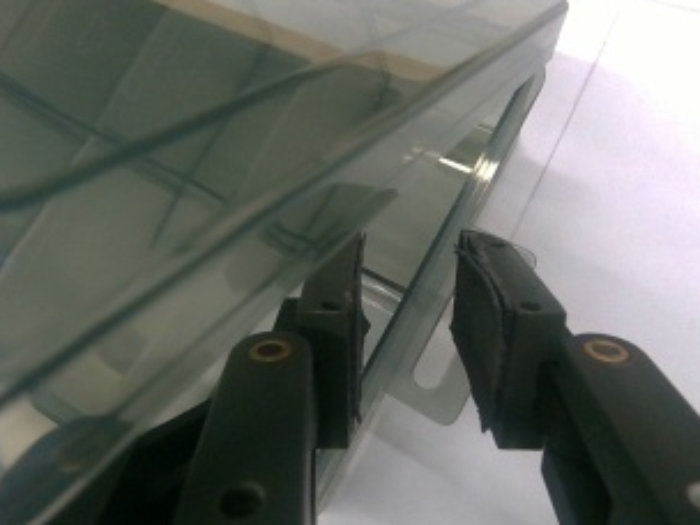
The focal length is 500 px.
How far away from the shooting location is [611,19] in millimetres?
150

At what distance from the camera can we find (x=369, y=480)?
0.448ft

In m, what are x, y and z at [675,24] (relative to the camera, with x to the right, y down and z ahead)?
(0.098, -0.072, 0.145)

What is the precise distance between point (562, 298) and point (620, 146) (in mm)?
48

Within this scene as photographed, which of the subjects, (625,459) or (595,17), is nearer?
(625,459)

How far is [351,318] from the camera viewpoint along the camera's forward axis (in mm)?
75

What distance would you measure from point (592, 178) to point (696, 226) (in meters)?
0.030

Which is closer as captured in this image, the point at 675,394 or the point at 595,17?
the point at 675,394

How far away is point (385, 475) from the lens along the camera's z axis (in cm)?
13.6

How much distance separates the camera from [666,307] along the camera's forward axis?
0.128 m

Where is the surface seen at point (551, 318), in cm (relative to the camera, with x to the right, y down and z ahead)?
(2.9, 0.8, 7.1)

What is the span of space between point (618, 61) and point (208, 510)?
0.526ft

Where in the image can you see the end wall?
[424,295]

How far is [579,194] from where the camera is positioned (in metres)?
0.140

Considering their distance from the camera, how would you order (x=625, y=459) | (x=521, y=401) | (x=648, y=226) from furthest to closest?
(x=648, y=226) > (x=521, y=401) > (x=625, y=459)

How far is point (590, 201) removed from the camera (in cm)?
13.9

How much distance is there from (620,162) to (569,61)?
0.036 meters

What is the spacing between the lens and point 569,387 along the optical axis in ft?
0.211
